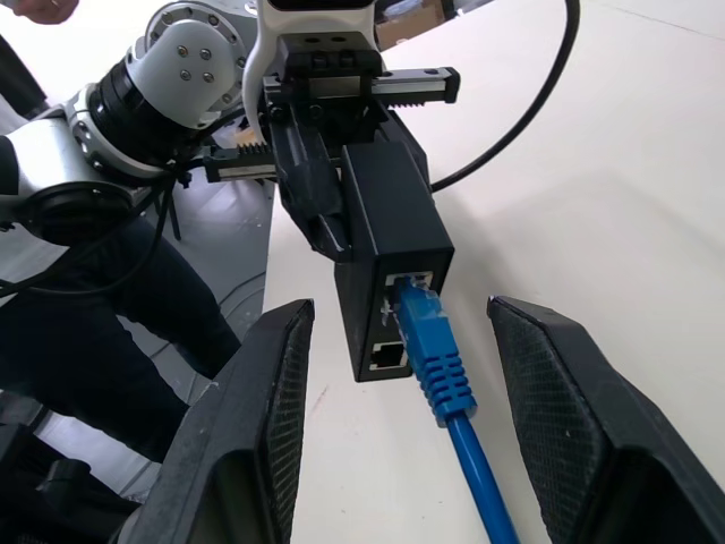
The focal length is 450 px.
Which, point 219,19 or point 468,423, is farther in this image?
point 219,19

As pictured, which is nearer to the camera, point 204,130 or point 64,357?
point 204,130

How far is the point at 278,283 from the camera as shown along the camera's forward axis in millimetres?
327

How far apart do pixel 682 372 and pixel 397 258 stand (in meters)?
0.155

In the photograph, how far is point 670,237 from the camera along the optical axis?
229 millimetres

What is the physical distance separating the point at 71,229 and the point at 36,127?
0.059m

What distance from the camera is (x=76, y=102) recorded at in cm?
24.2

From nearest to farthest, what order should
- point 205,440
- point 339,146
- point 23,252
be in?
point 205,440
point 339,146
point 23,252

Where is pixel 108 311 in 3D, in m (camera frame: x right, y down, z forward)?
(-0.374, 0.059, 0.667)

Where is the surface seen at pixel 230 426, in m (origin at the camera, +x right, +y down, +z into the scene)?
(-0.017, 0.021, 0.061)

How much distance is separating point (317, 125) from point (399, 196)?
0.190 ft

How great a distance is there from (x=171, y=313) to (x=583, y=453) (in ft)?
2.740

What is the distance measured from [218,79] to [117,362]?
58.8cm

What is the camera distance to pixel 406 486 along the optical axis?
19.0cm

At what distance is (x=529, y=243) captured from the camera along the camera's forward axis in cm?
26.2

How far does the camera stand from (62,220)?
24.4 cm

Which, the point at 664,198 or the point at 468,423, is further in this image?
the point at 664,198

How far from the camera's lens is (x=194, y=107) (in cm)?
22.6

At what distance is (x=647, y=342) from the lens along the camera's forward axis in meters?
0.195

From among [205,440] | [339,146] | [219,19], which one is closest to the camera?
[205,440]

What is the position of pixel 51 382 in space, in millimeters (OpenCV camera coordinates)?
(-415, 151, 601)

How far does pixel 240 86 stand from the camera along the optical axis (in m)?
0.224

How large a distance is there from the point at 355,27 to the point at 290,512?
164 millimetres
